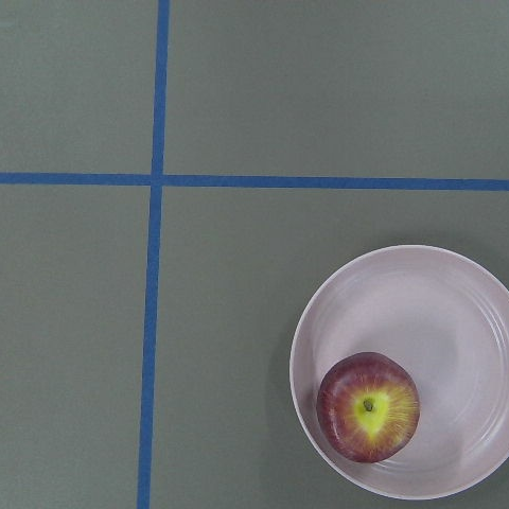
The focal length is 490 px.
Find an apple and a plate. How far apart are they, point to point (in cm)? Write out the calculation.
Apple: at (368, 398), depth ≈ 34.9 cm
Plate: at (422, 306), depth ≈ 42.1 cm
Difference in the image plane ≈ 7.8 cm
Depth difference = 42.1 - 34.9 = 7.2 cm
Total distance = sqrt(difference in the image plane^2 + depth difference^2) = sqrt(7.8^2 + 7.2^2) = 10.6 cm
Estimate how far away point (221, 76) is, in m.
0.442
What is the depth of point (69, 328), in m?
0.414
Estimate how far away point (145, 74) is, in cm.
44.0
